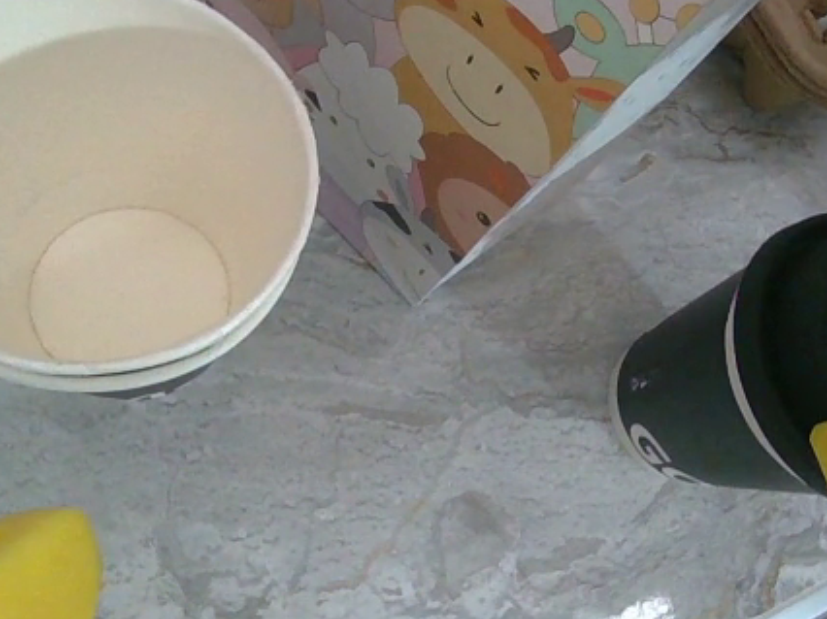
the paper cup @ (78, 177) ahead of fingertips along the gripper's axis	5.7 inches
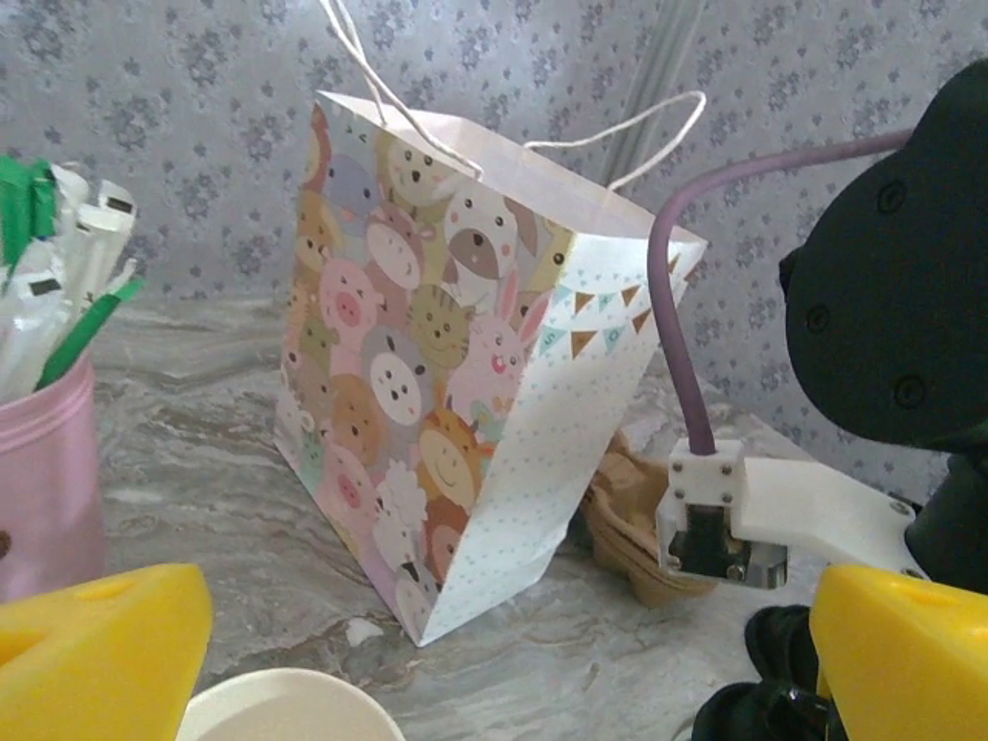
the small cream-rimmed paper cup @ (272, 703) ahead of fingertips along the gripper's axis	2.7 inches
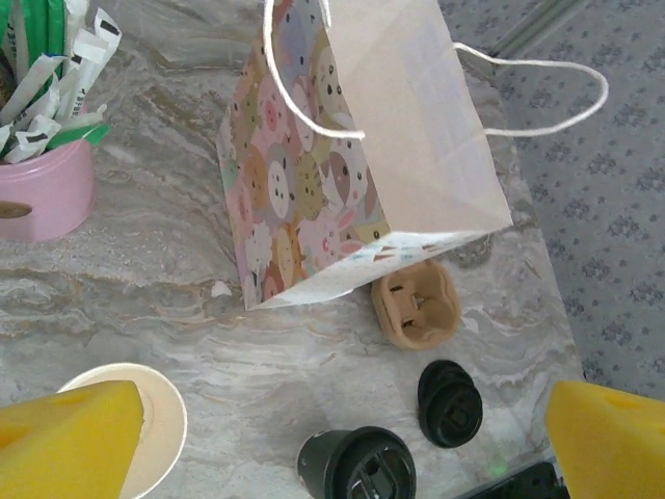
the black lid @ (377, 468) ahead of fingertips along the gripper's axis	6.3 inches
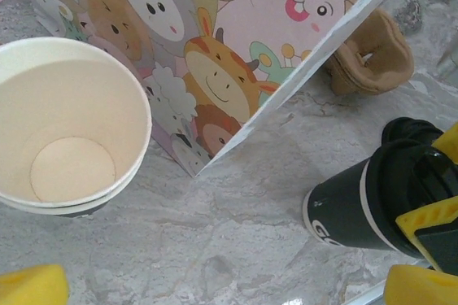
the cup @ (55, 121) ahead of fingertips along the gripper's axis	5.7 inches
